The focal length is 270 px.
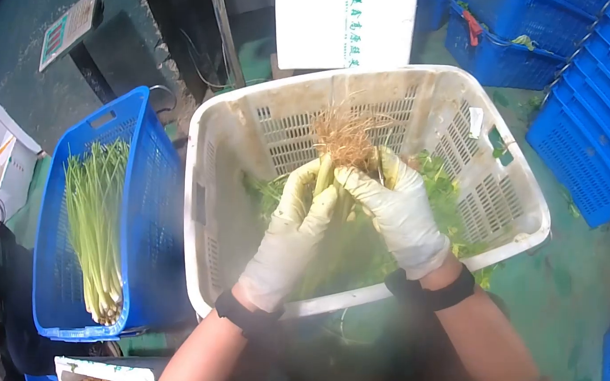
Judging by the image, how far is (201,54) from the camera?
939mm

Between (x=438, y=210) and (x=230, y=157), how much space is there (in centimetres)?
61.4

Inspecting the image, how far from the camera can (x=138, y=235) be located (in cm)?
48.5

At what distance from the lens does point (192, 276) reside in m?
0.407

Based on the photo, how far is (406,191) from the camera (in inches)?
9.21

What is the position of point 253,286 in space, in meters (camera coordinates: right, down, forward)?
(-0.053, 0.092, 0.253)

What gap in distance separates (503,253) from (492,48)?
95.4 centimetres

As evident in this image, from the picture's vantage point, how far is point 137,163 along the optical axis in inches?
20.72

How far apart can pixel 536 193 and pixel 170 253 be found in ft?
2.924

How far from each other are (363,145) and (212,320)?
219 mm

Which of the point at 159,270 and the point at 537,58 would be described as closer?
the point at 159,270

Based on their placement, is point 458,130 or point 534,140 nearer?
point 458,130

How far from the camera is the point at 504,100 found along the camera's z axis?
1.007 m

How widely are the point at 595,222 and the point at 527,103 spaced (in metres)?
0.696

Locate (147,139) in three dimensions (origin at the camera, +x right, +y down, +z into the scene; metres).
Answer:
(-0.396, -0.133, 0.591)

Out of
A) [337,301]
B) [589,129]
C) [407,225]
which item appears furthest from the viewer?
[589,129]

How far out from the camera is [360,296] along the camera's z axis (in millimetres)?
362

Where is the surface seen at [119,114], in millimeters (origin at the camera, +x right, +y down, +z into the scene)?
(-570, -238, 661)

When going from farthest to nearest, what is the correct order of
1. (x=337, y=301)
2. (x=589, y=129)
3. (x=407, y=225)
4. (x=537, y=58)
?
1. (x=537, y=58)
2. (x=589, y=129)
3. (x=337, y=301)
4. (x=407, y=225)

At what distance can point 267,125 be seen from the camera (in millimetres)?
677

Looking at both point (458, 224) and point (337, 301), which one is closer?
point (337, 301)

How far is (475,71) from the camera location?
0.978 m

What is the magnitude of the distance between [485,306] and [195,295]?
40.5cm
